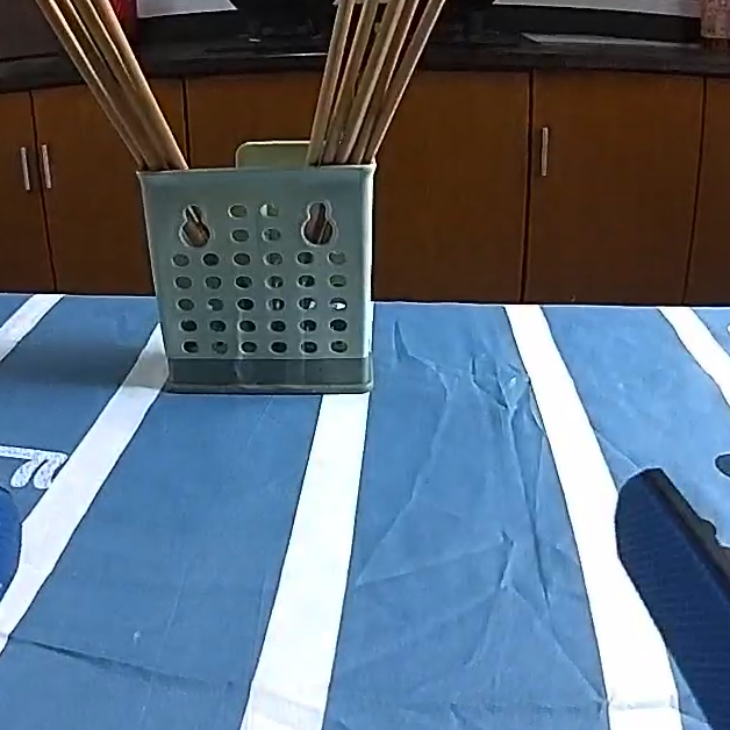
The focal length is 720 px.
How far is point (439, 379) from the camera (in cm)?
45.8
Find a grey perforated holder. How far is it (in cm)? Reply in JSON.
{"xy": [259, 248], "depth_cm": 41.2}
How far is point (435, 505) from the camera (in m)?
0.338
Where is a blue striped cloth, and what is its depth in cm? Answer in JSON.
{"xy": [317, 699], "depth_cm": 23.2}
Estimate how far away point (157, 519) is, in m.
0.332
